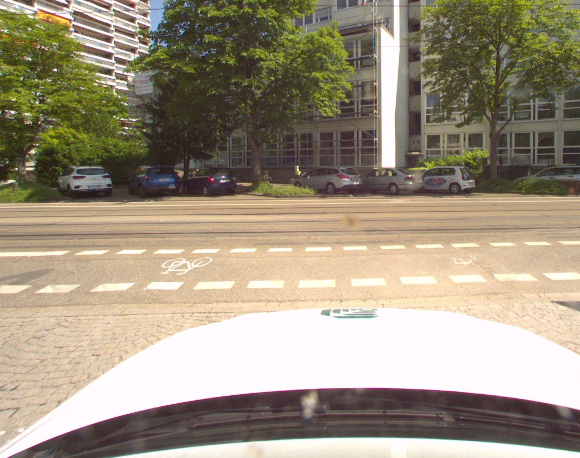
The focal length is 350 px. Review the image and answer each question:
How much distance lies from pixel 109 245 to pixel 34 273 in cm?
169

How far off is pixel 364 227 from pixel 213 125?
16.4 m

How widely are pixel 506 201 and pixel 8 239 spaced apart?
15.4 metres

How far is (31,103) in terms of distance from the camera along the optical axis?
2035cm

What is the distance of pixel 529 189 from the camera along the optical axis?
16021 mm

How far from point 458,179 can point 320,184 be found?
7255mm

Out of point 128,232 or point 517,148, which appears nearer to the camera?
point 128,232

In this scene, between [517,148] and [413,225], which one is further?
[517,148]

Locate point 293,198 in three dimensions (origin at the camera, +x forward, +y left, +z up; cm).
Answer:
(1682, -26, 143)

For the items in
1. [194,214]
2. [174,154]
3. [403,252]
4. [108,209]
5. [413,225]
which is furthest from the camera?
[174,154]

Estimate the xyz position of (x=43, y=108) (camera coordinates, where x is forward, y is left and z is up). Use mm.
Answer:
(19782, 12646, 6311)

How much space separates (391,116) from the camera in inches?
1047

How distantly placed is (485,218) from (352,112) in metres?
19.6

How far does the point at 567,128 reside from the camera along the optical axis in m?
24.5

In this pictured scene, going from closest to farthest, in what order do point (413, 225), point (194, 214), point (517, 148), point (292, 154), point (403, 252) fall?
point (403, 252), point (413, 225), point (194, 214), point (292, 154), point (517, 148)

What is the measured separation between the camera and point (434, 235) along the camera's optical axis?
23.9 feet

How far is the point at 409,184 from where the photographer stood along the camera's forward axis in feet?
55.2

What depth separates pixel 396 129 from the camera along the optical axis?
91.2 feet

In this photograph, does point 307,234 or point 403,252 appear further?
point 307,234

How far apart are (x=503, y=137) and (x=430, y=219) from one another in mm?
29326

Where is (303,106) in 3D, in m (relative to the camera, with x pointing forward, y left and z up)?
(22.73, -0.98, 8.08)

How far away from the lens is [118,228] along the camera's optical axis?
9.63 metres

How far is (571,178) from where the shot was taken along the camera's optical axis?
16.4 meters
